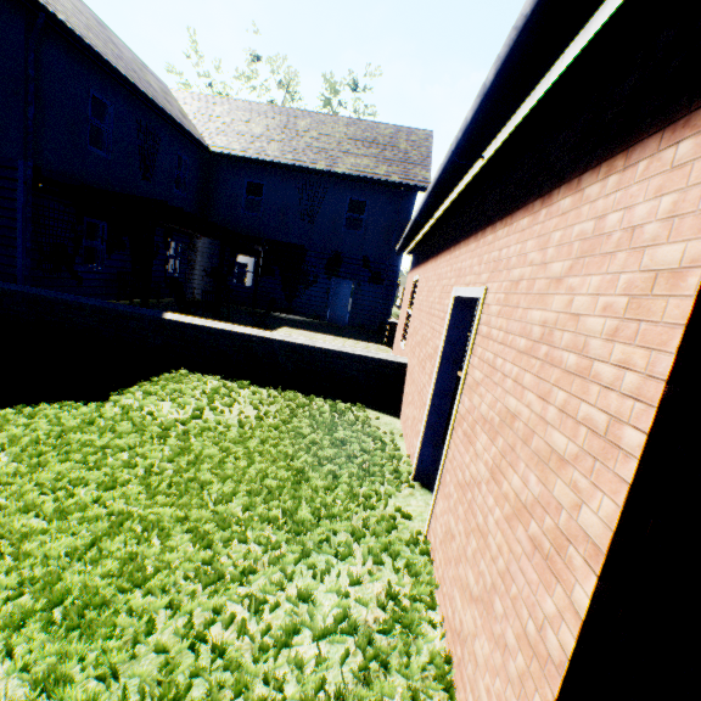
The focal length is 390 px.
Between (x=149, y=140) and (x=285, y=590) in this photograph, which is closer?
(x=285, y=590)

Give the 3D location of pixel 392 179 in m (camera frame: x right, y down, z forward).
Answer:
(1.94, -7.94, 18.46)

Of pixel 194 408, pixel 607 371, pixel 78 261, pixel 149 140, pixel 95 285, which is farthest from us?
pixel 149 140

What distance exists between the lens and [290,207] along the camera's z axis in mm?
19015

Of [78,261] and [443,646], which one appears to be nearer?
[443,646]

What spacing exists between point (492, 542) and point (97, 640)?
2071mm

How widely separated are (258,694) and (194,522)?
4.64ft

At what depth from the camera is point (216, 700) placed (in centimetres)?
173

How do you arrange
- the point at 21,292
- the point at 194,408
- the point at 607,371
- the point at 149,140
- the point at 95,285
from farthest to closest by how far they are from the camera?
the point at 149,140, the point at 95,285, the point at 21,292, the point at 194,408, the point at 607,371

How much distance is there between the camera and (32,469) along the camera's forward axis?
3246 millimetres

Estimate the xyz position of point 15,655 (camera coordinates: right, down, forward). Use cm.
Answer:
(-156, 142, 174)

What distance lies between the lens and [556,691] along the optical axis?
50.1 inches

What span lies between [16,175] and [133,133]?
16.0 ft

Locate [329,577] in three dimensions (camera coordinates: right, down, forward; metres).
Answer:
(-0.15, 1.59, 2.67)

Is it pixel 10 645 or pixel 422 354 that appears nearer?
pixel 10 645

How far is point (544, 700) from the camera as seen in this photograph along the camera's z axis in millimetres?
1328

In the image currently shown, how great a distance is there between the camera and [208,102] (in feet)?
73.7

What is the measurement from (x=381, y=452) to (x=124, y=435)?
9.40 ft

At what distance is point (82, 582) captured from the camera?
2.19 metres

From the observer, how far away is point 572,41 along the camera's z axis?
1745mm

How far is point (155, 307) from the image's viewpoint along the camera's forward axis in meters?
13.9

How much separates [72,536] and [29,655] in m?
0.98

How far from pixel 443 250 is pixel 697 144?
14.5 ft
